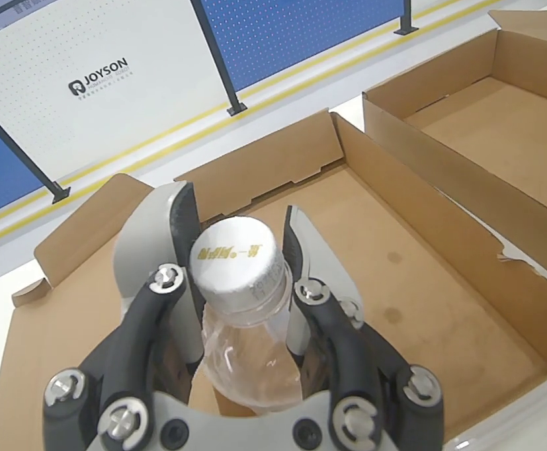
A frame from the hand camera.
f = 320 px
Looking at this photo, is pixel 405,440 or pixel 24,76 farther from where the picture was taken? pixel 24,76
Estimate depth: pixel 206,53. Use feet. 6.6
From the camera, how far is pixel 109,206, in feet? 1.2
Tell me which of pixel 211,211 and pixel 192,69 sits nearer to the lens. pixel 211,211
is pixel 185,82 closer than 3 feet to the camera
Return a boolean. false
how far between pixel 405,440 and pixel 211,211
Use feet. 1.1
